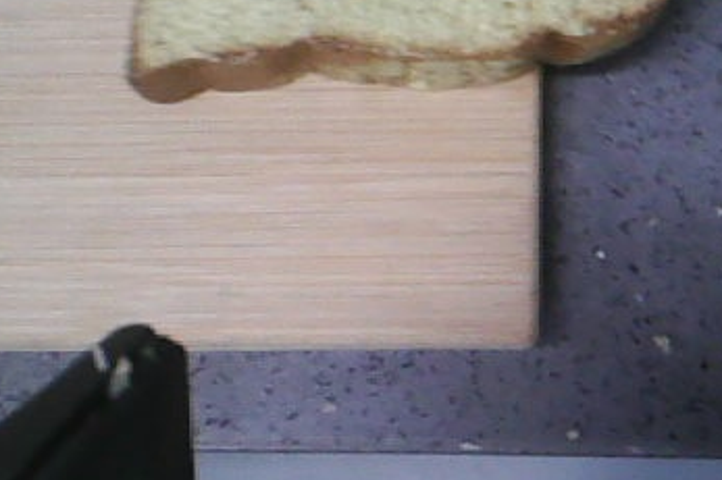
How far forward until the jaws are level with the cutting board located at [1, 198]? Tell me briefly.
The cutting board located at [1, 198]: 13.8 centimeters.
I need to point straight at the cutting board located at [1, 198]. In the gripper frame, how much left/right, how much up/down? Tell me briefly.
It's 12.0 centimeters left and 4.1 centimeters down.
